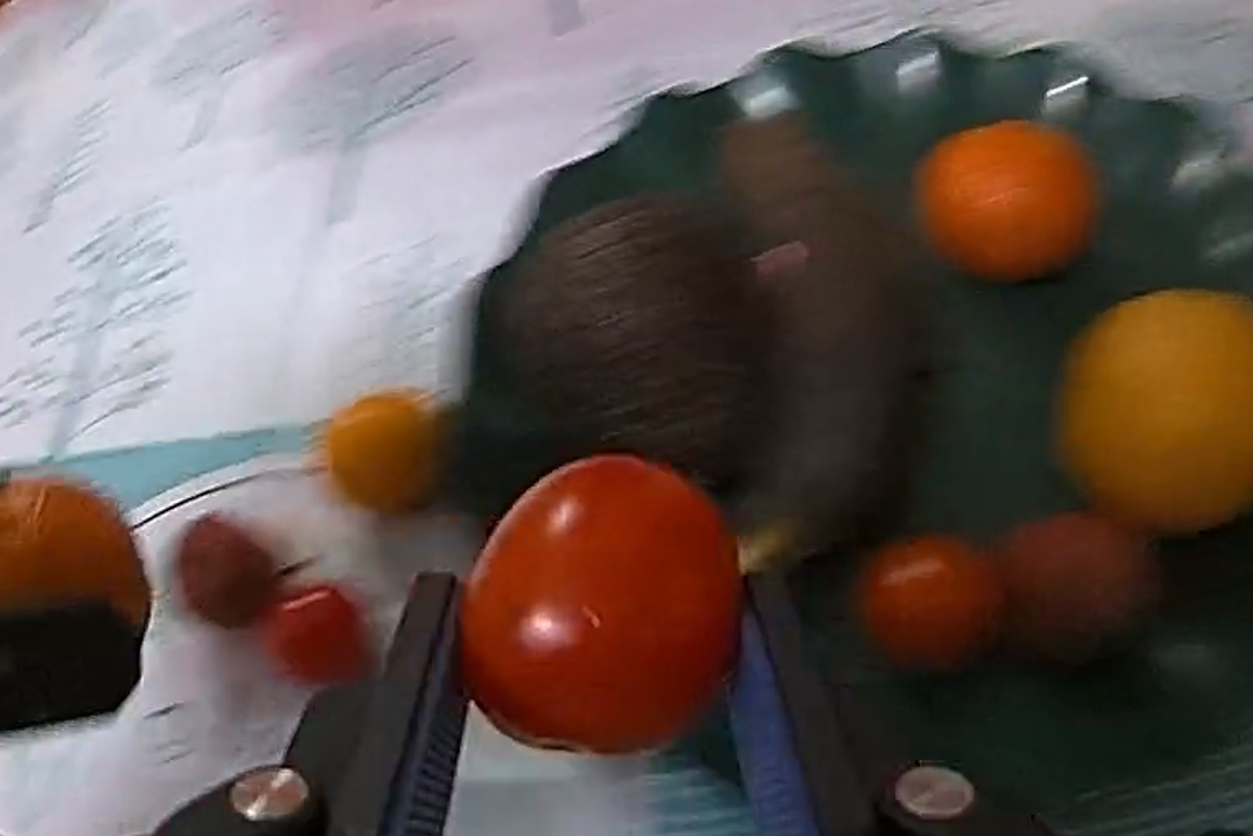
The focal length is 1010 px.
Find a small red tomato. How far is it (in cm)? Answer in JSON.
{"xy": [605, 584], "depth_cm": 10.7}
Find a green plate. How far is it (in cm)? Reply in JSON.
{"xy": [1191, 211], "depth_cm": 24.9}
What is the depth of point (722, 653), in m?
0.111
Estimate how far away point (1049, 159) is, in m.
0.242
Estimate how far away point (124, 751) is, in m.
0.232
